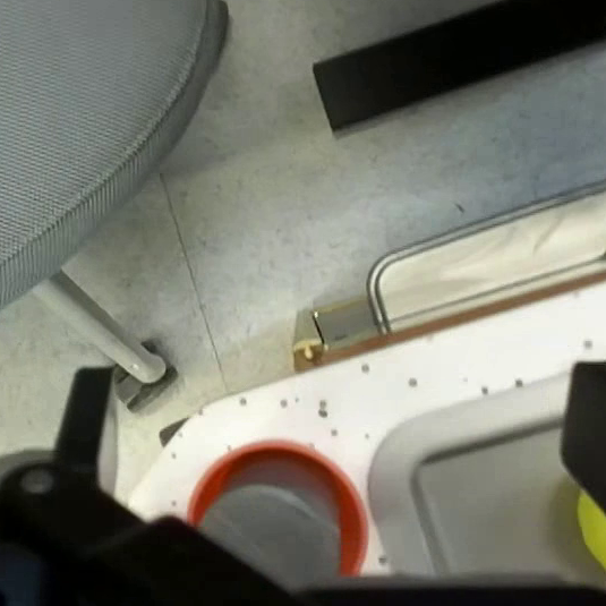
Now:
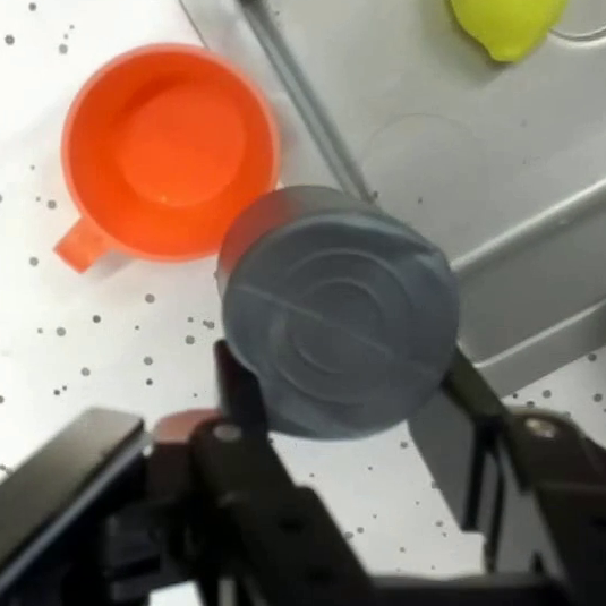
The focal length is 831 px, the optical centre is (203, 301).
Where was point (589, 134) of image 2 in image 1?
out of view
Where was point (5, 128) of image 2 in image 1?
hidden
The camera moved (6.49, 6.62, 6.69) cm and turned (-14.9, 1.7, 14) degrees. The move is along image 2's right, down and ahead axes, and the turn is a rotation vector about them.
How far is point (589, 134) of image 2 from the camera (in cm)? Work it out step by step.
In image 1: out of view, so can't triangulate
Estimated depth ≈ 31.3 cm
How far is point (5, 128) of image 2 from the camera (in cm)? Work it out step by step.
In image 1: hidden, so can't triangulate
Estimated depth ≈ 26.1 cm
